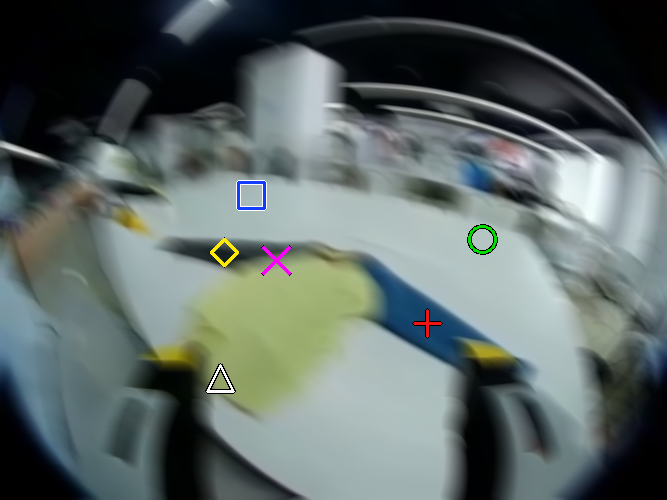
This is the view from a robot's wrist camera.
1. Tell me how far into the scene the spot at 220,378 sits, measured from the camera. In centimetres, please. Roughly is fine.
Roughly 24 cm.
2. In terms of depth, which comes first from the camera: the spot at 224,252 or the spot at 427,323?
The spot at 427,323.
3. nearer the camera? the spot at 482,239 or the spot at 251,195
The spot at 482,239.
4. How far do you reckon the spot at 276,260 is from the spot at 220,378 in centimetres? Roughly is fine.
Roughly 32 cm.
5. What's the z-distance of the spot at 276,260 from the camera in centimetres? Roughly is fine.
Roughly 52 cm.
